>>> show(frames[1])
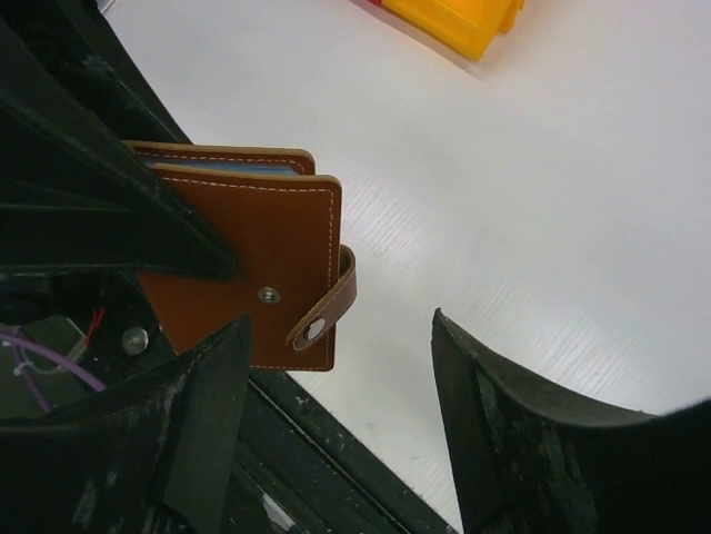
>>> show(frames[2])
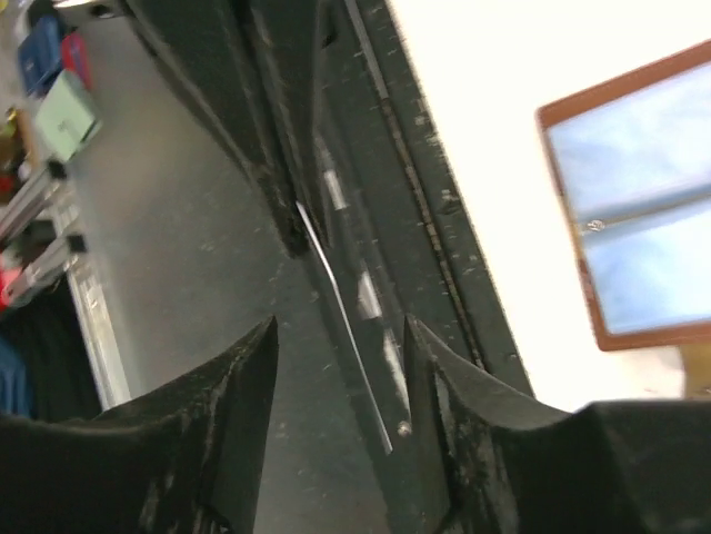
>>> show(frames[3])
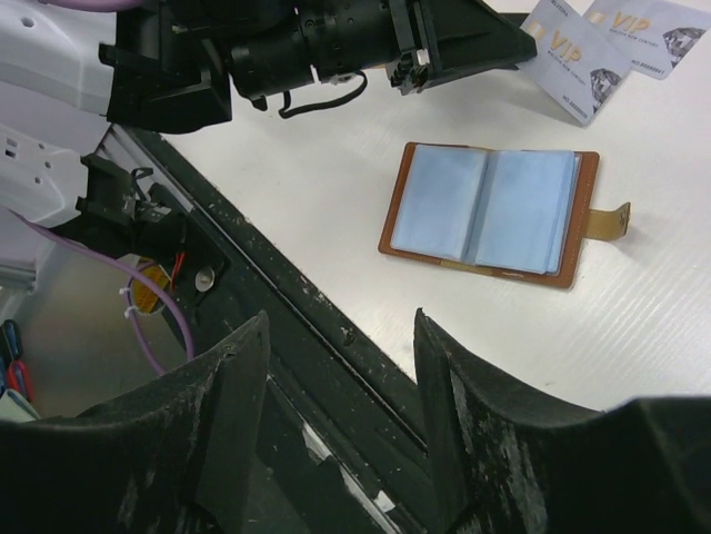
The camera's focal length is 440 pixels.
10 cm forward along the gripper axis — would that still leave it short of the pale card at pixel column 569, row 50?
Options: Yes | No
Yes
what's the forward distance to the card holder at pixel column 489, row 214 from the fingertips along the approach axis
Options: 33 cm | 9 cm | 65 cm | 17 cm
17 cm
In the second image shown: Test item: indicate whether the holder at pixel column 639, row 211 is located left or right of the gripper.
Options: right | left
right
